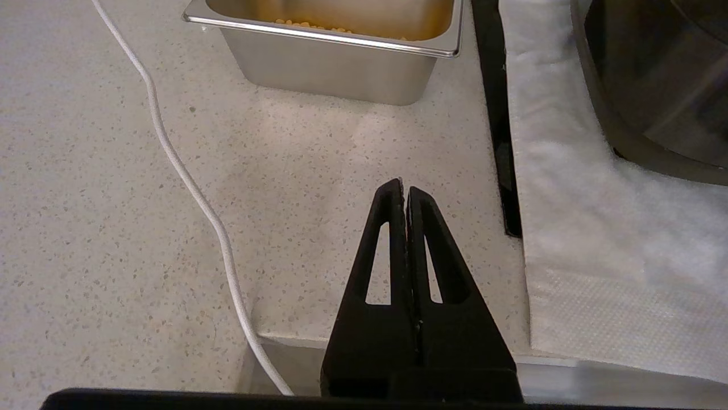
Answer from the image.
Measured from the camera, pixel (209, 165) sits behind pixel (165, 247) by 46 mm.
Pixel (215, 276) sits 293 mm from the camera.
Pixel (288, 187) is at a depth of 343 mm.
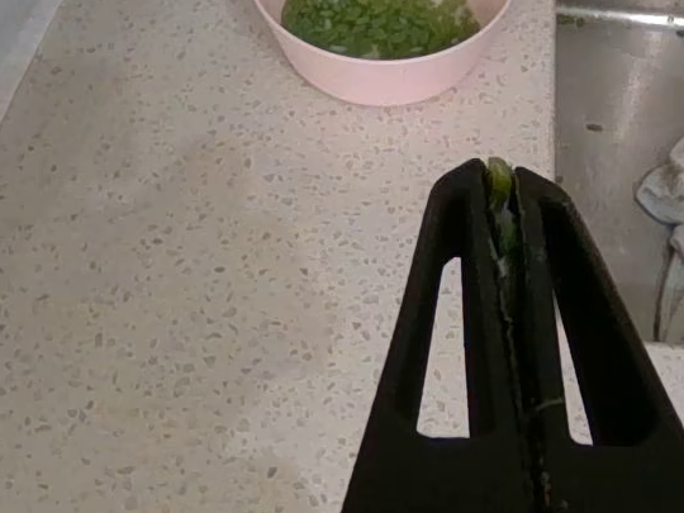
Measured from the camera, pixel (50, 174) sits behind pixel (227, 457) by 63 mm.
Pixel (331, 240) sits 333 mm from the camera.
Pixel (276, 241) is at a depth of 335 mm.
